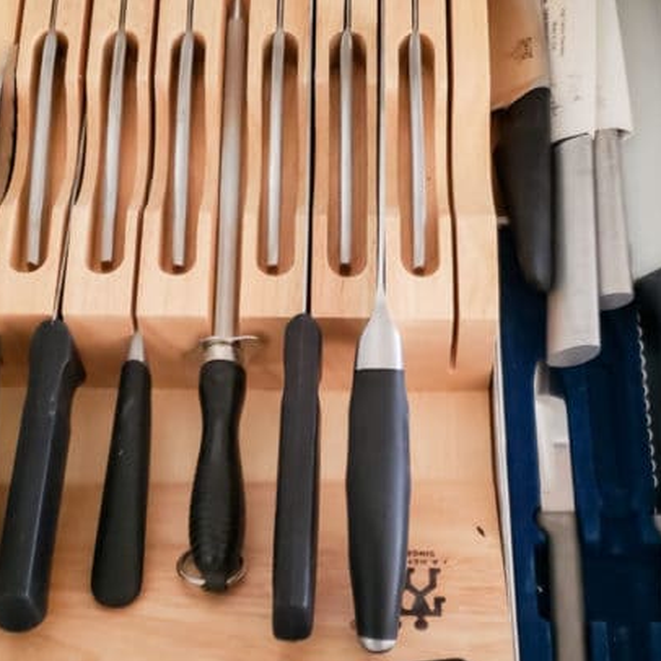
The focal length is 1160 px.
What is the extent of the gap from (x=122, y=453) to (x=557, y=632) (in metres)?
0.24

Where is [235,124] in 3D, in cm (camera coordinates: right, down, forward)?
(-5, -11, 65)

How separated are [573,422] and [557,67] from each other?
0.71 ft

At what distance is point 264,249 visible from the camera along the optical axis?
62cm

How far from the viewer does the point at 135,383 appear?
58 cm

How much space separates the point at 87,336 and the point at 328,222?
14 cm

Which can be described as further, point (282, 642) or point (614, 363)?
point (614, 363)

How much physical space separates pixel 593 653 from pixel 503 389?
0.15 meters

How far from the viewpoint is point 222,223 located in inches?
24.2

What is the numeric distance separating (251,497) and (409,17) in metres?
0.29

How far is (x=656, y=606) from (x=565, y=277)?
7.1 inches

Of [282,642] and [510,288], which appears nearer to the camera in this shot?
[282,642]

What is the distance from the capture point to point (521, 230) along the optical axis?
0.65 m

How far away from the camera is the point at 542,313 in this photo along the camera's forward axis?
0.67m

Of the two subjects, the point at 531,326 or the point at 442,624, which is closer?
the point at 442,624

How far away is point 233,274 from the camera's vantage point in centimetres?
60

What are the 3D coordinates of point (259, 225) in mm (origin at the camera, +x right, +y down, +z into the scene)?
(-38, -56, 623)

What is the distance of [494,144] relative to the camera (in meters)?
0.72

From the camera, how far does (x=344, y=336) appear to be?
60 cm

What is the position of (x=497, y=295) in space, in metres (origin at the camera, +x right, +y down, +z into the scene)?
(0.08, -0.02, 0.59)

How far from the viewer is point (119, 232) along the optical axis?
63 centimetres
